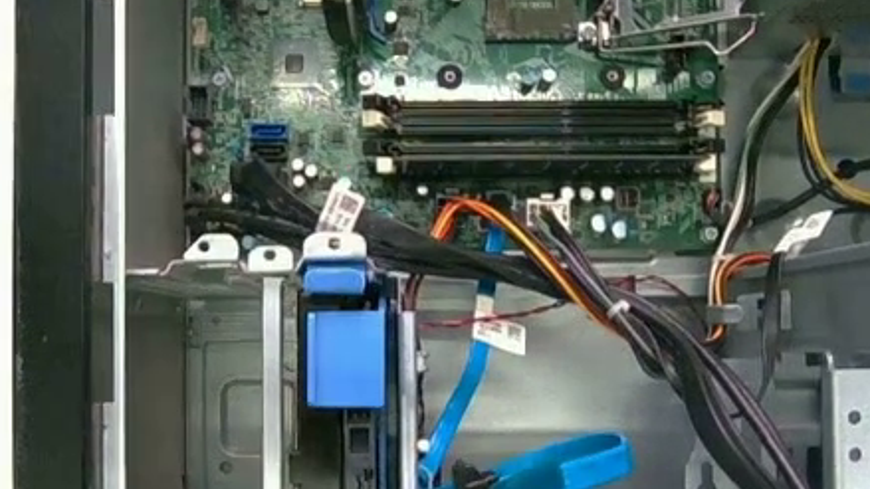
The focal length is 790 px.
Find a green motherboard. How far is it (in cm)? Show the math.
Pixel: (466, 74)
Opposite edges: (187, 41), (692, 41)
Span in pixels = 692 − 187 = 505 px
Real span ≈ 22.8 cm
Depth = focal length × real span ÷ span in pixels = 790 × 22.8 ÷ 505 = 35.7 cm
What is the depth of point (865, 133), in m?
0.371
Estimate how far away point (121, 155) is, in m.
0.209
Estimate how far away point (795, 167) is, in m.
0.369
